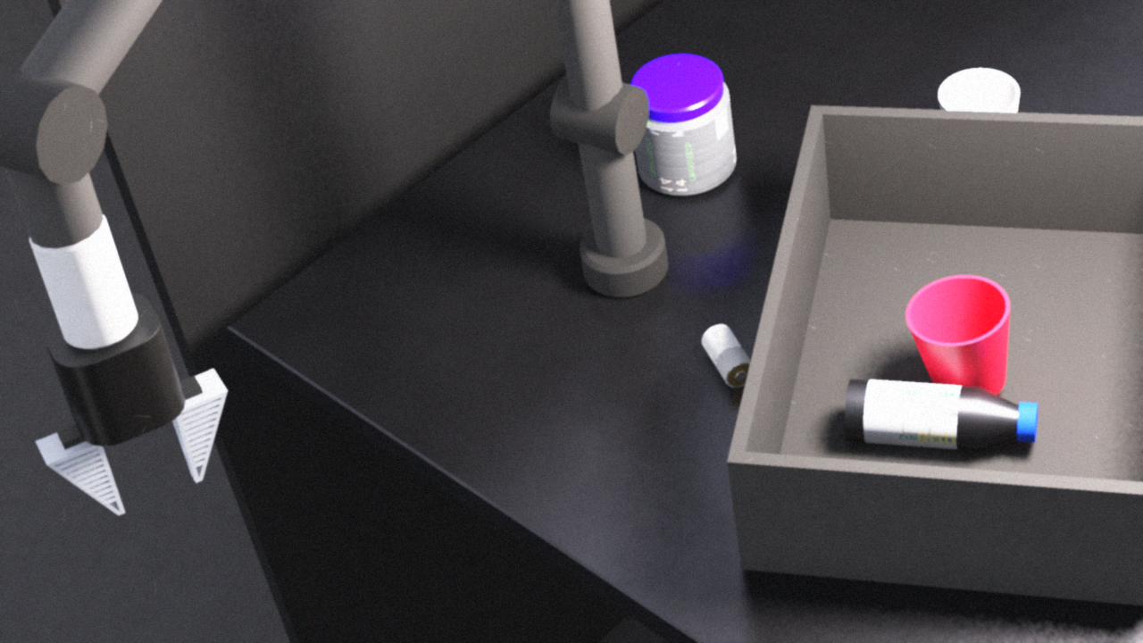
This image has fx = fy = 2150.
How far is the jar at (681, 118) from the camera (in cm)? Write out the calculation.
Real size ~ 12.4 cm
Opposite edges: (674, 54), (690, 194)
Size in the image = sqrt((690 - 674)**2 + (194 - 54)**2) = 141 px
Depth = focal length * real size / size in the image = 2150 * 12.4 / 141 = 189.1 cm
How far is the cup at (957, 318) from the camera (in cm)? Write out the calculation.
Real size ~ 8.9 cm
Opposite edges: (953, 385), (960, 275)
Size in the image = sqrt((960 - 953)**2 + (385 - 275)**2) = 110 px
Depth = focal length * real size / size in the image = 2150 * 8.9 / 110 = 174.0 cm
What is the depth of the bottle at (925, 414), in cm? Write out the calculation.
Real size ~ 14.4 cm
Opposite edges: (844, 409), (1037, 423)
Size in the image = sqrt((1037 - 844)**2 + (423 - 409)**2) = 194 px
Depth = focal length * real size / size in the image = 2150 * 14.4 / 194 = 159.6 cm
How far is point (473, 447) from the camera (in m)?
1.736
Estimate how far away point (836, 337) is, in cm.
176.3
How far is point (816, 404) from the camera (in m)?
1.713
